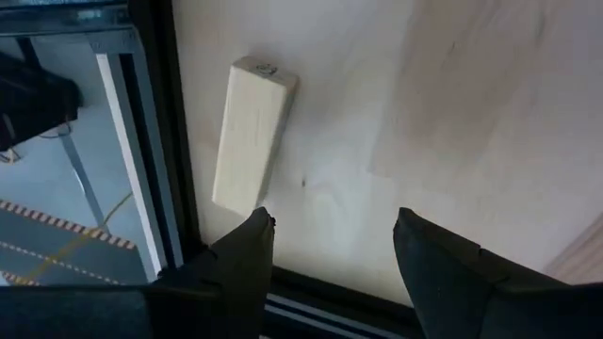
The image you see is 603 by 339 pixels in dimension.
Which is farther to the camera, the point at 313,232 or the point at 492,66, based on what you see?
the point at 313,232

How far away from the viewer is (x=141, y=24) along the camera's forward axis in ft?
0.36

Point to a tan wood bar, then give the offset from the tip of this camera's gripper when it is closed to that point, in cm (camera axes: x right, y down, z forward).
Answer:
(252, 133), offset (-3.2, -3.6, 1.9)

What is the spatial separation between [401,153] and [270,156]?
0.06 metres

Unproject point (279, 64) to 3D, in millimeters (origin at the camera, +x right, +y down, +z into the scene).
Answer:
(-10, -44, 125)

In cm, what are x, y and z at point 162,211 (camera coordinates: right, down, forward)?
(-8.1, 2.2, 17.4)

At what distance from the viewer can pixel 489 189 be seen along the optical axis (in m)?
0.13

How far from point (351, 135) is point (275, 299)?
0.12 m

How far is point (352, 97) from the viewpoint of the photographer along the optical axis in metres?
0.12

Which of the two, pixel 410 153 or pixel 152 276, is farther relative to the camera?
pixel 152 276

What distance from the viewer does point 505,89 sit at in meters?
0.11

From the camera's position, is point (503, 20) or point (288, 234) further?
point (288, 234)

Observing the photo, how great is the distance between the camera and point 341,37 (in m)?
0.11

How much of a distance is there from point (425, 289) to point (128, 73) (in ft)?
0.44

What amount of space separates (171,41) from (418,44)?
100 millimetres

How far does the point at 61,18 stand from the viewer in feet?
0.34

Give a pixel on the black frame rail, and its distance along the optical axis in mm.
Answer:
[155, 141], 143 mm

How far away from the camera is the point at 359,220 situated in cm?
15.9

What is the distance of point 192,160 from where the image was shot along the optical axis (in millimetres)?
168
